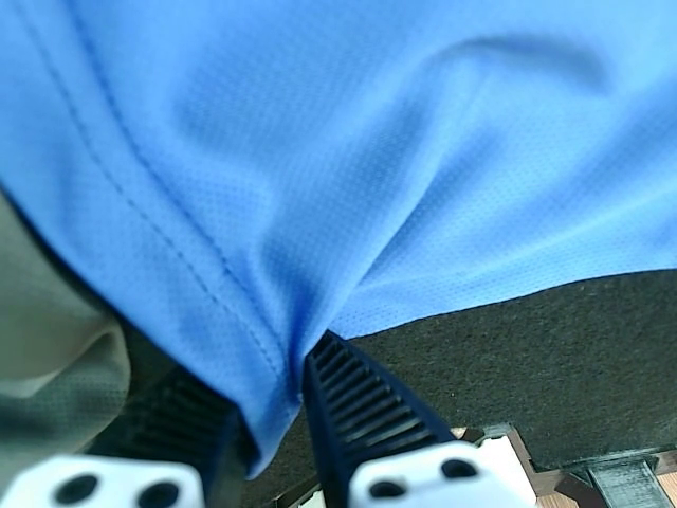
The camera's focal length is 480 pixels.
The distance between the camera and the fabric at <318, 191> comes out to 4 inches.
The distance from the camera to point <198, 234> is 4 inches.
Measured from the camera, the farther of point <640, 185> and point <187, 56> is point <640, 185>.
